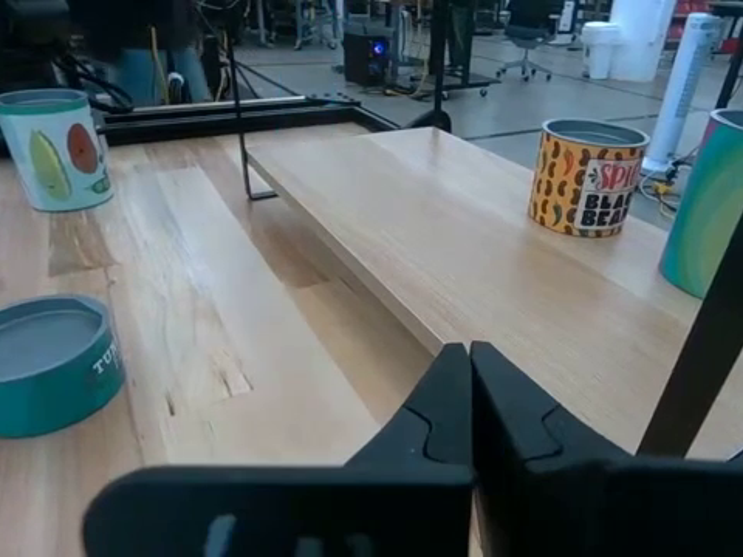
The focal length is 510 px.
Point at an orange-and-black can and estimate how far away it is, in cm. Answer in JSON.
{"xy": [588, 160], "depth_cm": 30.0}
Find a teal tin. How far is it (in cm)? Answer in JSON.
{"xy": [28, 362], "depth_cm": 22.7}
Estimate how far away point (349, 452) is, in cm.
22.8
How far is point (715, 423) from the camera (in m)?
0.19
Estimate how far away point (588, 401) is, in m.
0.20
